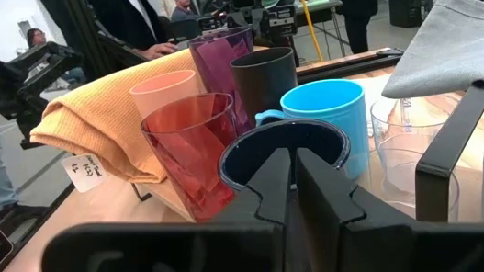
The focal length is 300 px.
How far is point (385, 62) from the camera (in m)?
0.781
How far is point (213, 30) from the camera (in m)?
0.534
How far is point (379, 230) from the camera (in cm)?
5.0
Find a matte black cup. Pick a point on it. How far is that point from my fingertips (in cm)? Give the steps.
Where the fingertips would meet: pixel (294, 158), depth ≈ 10.9 cm
Matte black cup: pixel (264, 69), depth ≈ 32.6 cm
Forward = object depth - fingertip depth = 32.6 - 10.9 = 21.7 cm
Right of the fingertips ≈ -1.2 cm
Down from the fingertips ≈ -6.1 cm
Total distance = sqrt(forward^2 + right^2 + down^2) = sqrt(21.7^2 + (-1.2)^2 + (-6.1)^2) = 22.6 cm
